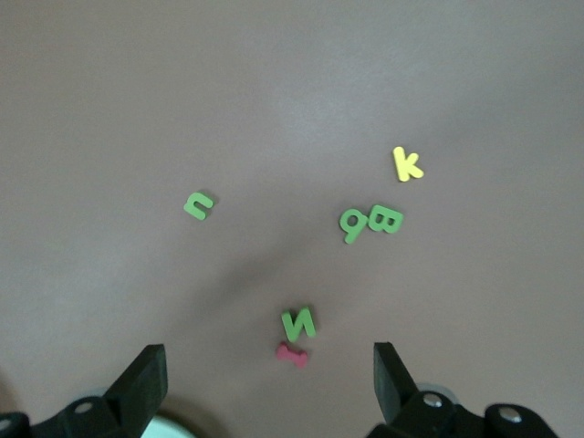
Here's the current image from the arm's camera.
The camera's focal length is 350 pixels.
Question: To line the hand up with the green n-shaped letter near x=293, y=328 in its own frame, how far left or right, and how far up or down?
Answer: Right: 0.012 m; down: 0.076 m

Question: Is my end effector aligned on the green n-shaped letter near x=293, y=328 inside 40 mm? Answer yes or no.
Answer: No

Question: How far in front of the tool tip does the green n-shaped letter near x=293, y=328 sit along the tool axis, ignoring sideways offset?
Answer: Around 0.195 m

